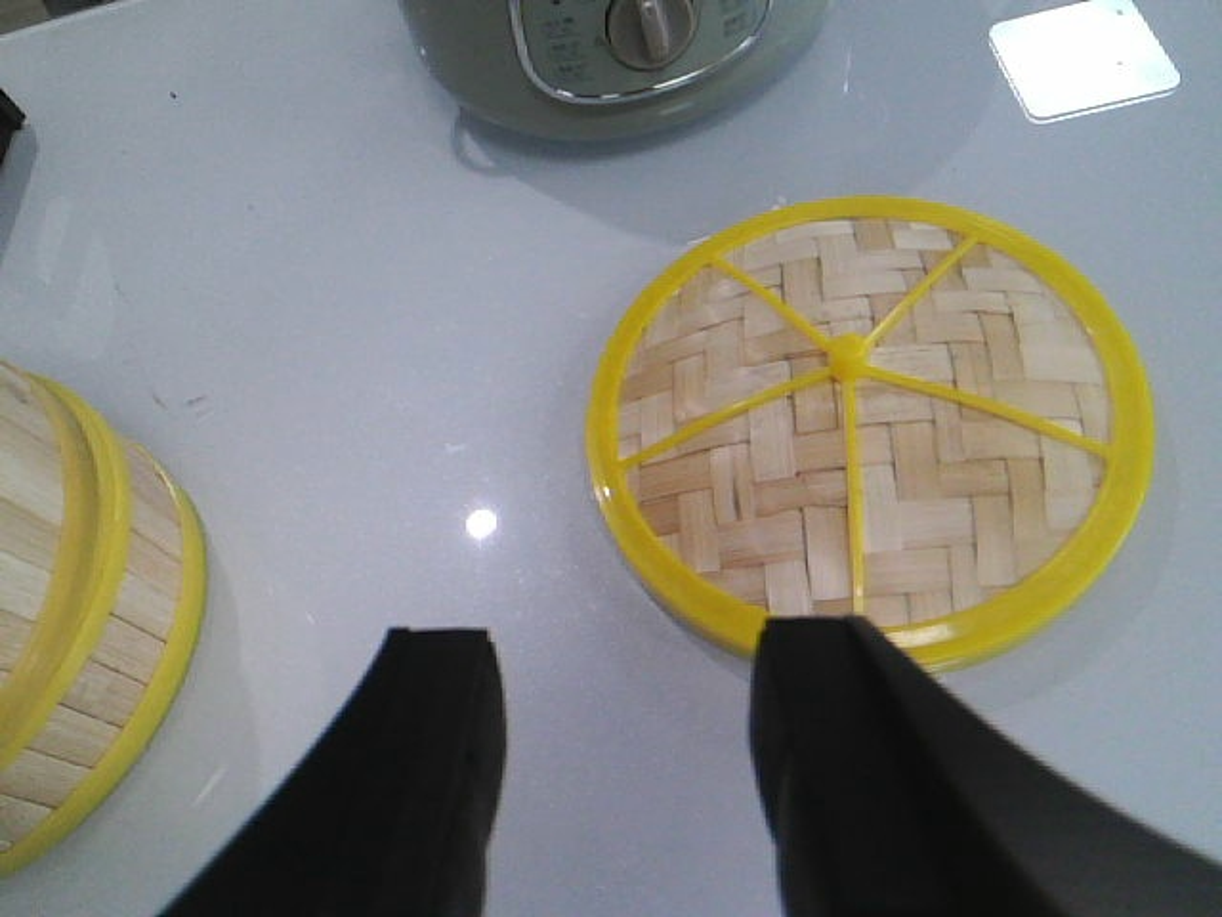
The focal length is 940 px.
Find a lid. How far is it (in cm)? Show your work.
Location: (871, 421)
Edge pixels: (588, 406), (1151, 453)
Size in pixels = sqrt((1151 - 588)**2 + (453 - 406)**2) = 565 px
Actual size ~ 21.7 cm
Depth = focal length * actual size / size in pixels = 940 * 21.7 / 565 = 36.1 cm
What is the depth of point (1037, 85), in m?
0.481
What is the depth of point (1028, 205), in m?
0.444
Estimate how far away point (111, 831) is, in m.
0.374
